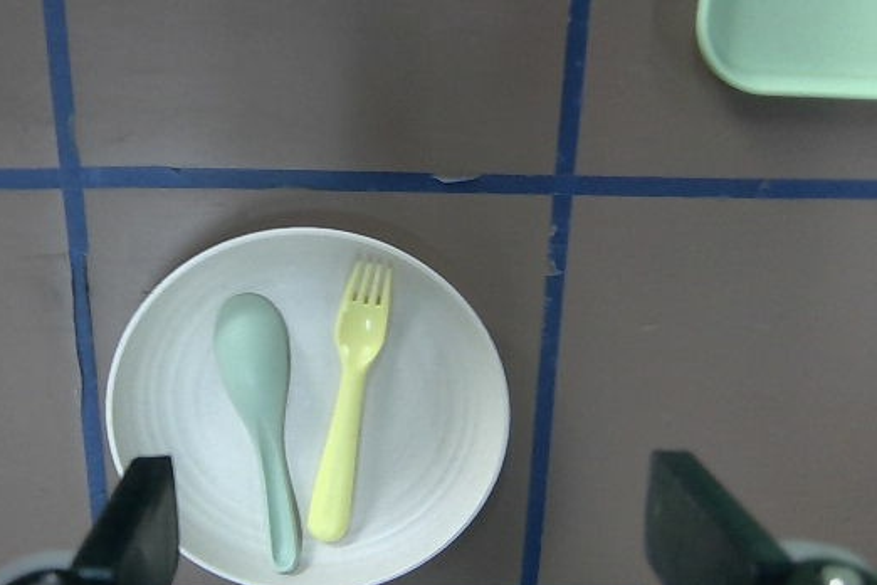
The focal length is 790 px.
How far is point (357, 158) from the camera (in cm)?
37.8
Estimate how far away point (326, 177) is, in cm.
38.0
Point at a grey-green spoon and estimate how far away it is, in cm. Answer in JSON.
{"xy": [251, 345], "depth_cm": 38.5}
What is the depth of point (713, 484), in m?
0.127
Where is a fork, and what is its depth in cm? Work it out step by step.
Position in the image: (367, 295)
Edge pixels: (325, 539), (371, 262)
Apparent size = √((371 - 325)² + (539 - 262)²) = 281 px
Real size ≈ 15.1 cm
Distance = focal length × real size / apparent size = 790 × 15.1 / 281 = 42.5 cm
